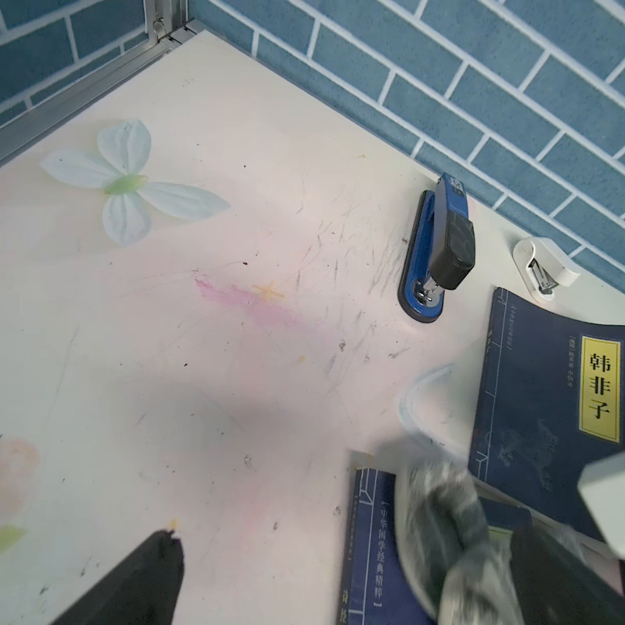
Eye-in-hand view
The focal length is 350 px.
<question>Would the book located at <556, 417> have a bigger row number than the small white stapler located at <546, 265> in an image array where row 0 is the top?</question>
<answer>Yes.</answer>
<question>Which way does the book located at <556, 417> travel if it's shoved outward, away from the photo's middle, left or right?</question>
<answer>Right.</answer>
